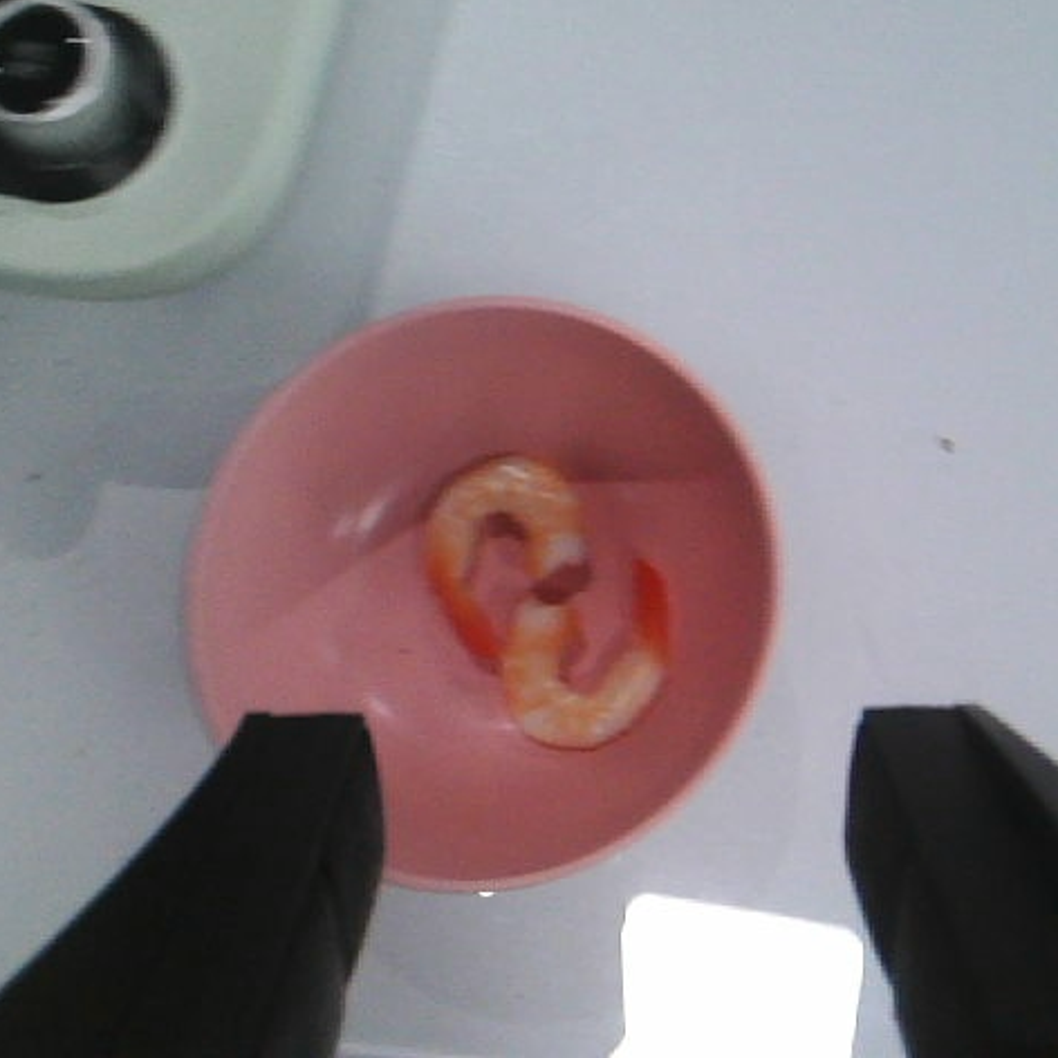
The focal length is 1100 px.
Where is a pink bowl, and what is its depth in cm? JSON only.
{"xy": [314, 615], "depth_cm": 28.8}
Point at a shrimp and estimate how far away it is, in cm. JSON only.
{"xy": [563, 716], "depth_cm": 28.9}
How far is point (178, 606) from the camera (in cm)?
30.8
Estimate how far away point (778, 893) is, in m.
0.30
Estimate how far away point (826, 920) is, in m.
0.30
